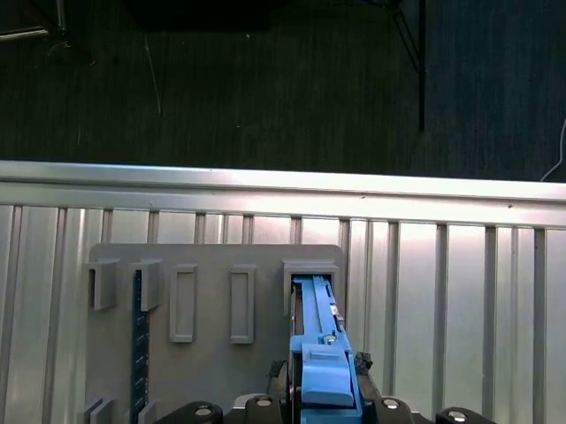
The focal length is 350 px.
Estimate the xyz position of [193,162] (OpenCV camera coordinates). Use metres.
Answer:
(-0.297, -0.179, 1.156)

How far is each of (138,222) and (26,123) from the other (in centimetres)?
120.8

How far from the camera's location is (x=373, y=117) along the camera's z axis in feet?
3.765

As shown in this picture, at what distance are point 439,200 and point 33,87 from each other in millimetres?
1400

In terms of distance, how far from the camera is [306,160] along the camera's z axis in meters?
1.144

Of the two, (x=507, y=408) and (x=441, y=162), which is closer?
(x=507, y=408)

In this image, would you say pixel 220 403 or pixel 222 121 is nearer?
pixel 220 403

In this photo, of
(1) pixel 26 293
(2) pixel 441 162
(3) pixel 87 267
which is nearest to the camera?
(3) pixel 87 267

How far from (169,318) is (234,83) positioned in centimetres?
104.0

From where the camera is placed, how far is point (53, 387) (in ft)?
0.935

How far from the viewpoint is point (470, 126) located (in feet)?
3.733

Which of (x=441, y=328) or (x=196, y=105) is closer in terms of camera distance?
(x=441, y=328)

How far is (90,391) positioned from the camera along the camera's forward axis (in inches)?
10.84

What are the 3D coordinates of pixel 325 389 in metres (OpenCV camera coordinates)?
(0.014, 0.057, 0.115)

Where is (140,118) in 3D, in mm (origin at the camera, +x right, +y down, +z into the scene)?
(-481, -328, 1170)

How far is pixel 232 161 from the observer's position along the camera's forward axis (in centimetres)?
115.2

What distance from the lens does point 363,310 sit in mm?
283

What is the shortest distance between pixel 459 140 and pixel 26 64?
148.5 cm

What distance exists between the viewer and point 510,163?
1125 millimetres

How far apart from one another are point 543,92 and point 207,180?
1313 millimetres

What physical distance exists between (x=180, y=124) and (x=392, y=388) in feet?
3.543

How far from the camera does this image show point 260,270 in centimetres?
27.9

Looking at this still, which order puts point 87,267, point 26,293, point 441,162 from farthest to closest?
point 441,162, point 26,293, point 87,267
